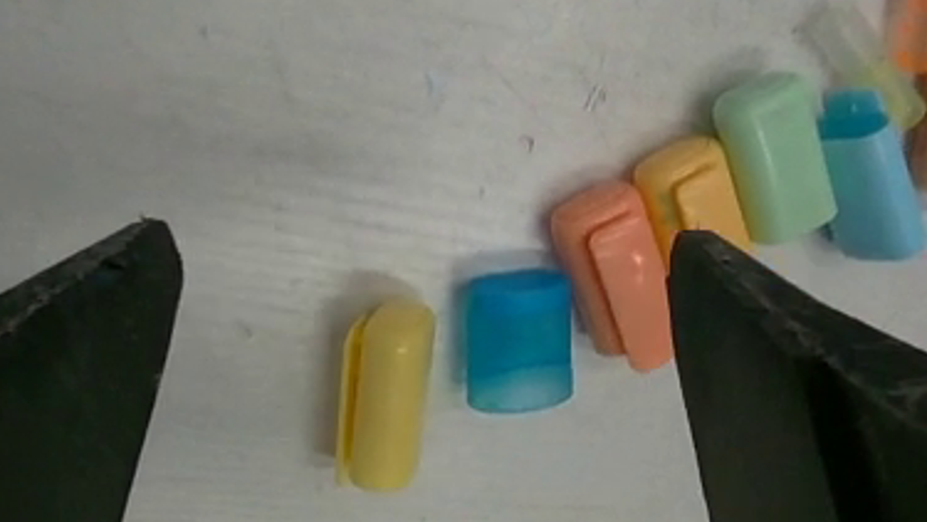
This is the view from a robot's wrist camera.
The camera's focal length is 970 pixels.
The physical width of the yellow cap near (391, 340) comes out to 2.0cm.
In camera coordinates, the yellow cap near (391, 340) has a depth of 21.5cm.
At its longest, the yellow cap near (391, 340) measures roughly 4.3cm.
